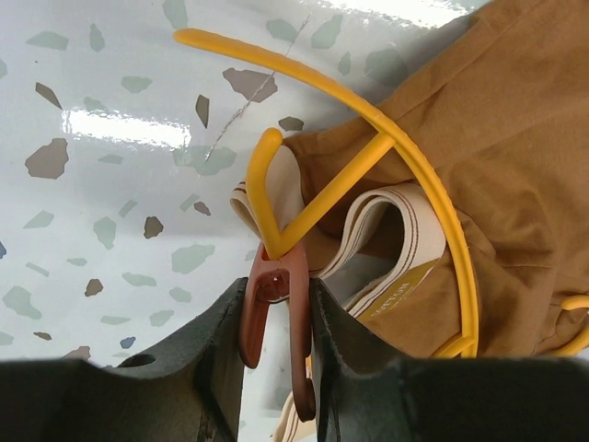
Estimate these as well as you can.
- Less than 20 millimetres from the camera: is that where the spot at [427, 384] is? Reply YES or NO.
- NO
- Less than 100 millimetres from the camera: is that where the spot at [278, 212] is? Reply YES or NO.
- NO
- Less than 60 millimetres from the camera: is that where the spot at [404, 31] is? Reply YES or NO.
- NO
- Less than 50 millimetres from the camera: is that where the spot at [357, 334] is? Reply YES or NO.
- NO
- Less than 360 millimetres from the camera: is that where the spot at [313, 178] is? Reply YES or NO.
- YES
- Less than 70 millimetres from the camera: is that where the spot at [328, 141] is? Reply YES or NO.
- NO
